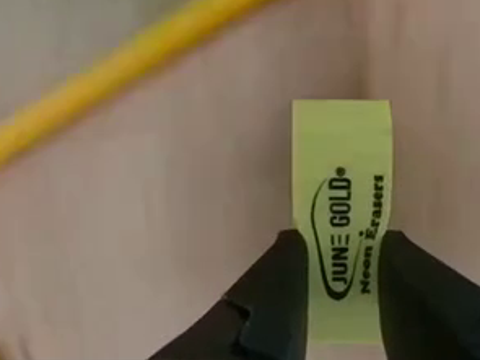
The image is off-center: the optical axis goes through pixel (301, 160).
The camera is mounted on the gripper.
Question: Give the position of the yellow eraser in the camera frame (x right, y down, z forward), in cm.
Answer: [0.9, -0.6, 9.8]

